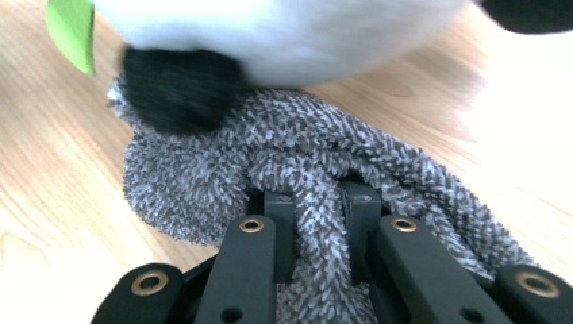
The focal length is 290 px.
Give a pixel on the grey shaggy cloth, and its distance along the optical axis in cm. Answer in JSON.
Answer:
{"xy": [311, 168], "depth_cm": 8.2}

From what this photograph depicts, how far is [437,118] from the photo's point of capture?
0.18 meters

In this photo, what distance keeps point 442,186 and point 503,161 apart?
0.11 metres

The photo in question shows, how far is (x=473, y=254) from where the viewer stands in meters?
0.08

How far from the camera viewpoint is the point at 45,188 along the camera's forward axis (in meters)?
0.16

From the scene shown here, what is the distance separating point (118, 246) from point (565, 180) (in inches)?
9.53

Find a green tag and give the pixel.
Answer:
(72,31)

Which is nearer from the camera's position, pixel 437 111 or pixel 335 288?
pixel 335 288

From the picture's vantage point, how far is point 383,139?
87 millimetres

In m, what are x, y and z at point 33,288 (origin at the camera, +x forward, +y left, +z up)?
(0.141, 0.122, -0.061)

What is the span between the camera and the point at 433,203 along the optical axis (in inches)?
3.42

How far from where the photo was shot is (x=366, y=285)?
0.08 meters

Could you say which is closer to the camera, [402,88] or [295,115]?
[295,115]

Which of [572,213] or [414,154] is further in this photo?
[572,213]

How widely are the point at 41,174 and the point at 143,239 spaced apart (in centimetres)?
7.7

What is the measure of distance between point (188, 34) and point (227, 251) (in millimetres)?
54

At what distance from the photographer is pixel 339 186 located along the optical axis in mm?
83

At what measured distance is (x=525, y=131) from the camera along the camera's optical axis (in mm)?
174

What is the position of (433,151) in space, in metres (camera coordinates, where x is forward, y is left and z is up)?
(0.169, -0.085, 0.006)
